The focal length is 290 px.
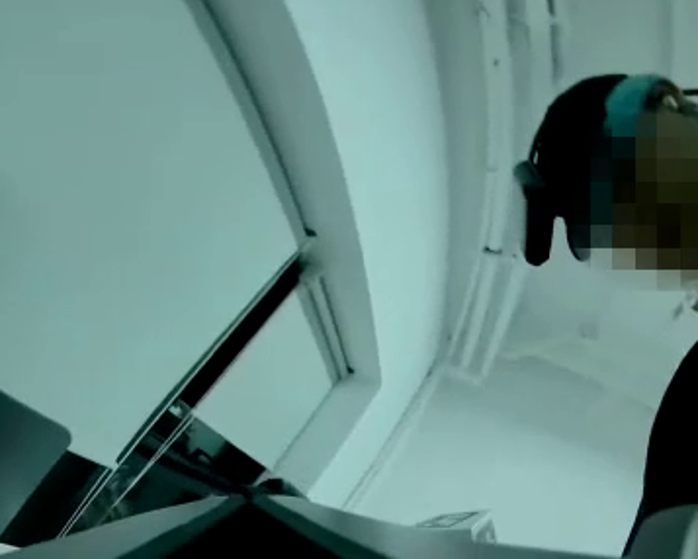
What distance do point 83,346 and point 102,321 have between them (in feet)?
0.202

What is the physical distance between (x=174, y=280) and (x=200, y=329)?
14.3 cm

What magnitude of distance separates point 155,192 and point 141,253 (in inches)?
4.73

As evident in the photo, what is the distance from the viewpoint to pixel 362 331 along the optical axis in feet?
3.941

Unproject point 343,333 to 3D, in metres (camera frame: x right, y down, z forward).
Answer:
(-0.020, 0.226, 1.274)

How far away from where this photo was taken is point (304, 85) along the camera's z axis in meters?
0.628

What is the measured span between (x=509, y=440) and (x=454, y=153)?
2152mm

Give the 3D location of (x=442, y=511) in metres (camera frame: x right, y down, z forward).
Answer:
(0.837, 1.652, 1.874)

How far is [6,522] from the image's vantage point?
12.3cm

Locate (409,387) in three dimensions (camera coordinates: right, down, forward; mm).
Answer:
(464, 756, 2108)

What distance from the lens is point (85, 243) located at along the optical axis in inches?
14.72

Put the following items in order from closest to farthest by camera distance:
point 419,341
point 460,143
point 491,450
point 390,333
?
point 390,333
point 460,143
point 419,341
point 491,450

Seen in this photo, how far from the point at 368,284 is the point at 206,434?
2.439 feet

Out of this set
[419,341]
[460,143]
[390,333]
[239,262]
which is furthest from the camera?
[419,341]

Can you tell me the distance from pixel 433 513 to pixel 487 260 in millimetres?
1803

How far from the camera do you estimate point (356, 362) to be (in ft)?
4.609

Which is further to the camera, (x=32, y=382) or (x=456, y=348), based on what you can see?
(x=456, y=348)

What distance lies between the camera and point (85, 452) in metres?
0.368

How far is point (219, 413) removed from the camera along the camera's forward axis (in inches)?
30.82

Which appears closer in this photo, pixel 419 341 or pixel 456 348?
pixel 419 341

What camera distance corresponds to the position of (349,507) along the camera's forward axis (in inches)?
70.24

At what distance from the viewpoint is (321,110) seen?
659 millimetres

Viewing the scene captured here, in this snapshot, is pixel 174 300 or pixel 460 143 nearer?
pixel 174 300
